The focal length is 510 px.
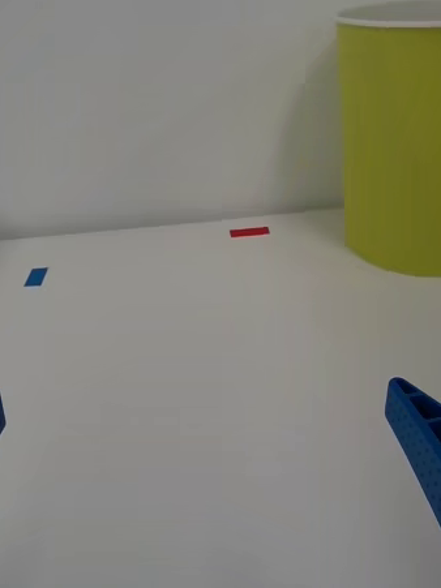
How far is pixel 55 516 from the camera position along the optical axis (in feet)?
1.005

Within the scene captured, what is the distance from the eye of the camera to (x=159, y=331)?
45.9 cm

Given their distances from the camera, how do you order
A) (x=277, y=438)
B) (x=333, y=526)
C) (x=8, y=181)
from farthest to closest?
(x=8, y=181) → (x=277, y=438) → (x=333, y=526)

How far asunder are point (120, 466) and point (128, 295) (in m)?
0.211

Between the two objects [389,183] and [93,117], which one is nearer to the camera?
[389,183]

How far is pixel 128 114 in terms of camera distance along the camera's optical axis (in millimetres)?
566

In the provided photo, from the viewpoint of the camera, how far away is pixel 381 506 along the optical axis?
301 mm

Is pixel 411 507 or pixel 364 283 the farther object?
pixel 364 283

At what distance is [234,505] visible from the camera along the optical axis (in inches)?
12.08

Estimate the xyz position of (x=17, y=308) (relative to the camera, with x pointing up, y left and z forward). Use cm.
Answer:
(-1.4, 20.3, 50.7)

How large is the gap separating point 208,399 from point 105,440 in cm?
7.8

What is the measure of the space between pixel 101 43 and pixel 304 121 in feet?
0.795

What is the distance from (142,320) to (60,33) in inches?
12.46

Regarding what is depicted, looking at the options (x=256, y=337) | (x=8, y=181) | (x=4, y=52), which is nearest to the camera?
(x=256, y=337)

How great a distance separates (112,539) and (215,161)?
432 mm

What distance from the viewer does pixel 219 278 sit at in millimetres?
527

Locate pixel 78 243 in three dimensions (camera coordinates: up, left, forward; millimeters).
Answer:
(62, 173, 616)

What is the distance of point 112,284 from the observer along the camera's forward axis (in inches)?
20.86

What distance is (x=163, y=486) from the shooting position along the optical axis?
320 millimetres

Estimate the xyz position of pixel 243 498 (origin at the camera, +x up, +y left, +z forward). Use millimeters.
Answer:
(-119, -13, 310)

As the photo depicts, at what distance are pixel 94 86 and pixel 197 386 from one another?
35.7 cm

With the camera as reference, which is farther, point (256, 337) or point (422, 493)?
point (256, 337)

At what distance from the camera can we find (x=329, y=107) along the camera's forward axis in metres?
0.574
